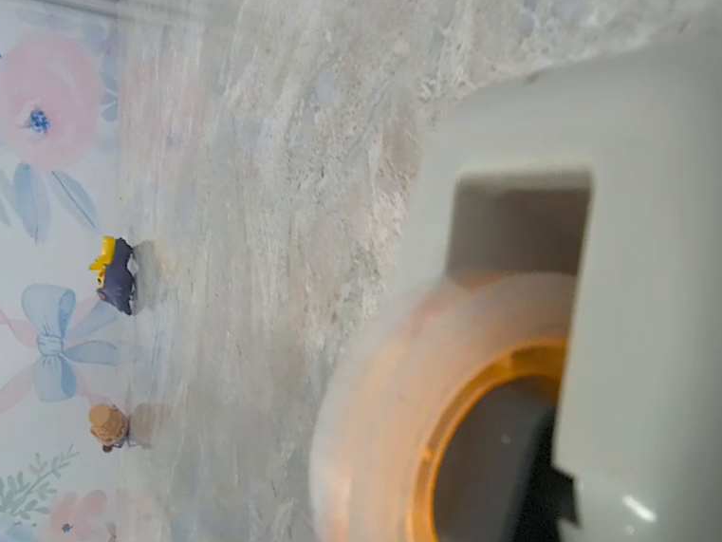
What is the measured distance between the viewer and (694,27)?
116mm

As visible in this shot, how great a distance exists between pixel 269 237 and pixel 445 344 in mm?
232

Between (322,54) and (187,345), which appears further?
(187,345)

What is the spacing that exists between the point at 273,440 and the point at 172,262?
24.3cm

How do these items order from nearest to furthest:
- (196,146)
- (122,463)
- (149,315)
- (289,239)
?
(289,239)
(196,146)
(149,315)
(122,463)

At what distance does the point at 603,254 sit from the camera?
0.060 metres

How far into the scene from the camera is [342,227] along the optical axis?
0.231m

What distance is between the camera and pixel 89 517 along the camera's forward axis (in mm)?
839

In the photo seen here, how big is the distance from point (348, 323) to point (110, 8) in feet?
2.360

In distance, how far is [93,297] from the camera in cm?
83.9

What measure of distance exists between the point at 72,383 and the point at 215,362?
0.546 m

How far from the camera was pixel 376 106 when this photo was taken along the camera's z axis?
214 millimetres

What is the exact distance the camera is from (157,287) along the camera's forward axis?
540 mm

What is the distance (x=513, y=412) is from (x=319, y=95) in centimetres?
20.3

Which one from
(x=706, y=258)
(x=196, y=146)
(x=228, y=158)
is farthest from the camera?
(x=196, y=146)

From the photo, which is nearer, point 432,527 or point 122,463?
point 432,527

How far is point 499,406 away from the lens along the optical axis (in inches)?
2.69

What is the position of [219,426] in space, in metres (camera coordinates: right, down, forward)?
(-0.083, 0.086, 0.365)

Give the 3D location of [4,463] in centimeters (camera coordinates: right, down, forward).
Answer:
(-45.4, 23.1, 79.2)

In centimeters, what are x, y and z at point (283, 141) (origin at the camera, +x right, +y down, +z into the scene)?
(-3.4, -4.9, 28.6)

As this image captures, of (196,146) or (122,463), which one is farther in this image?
(122,463)

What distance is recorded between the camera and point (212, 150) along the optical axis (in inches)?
15.32
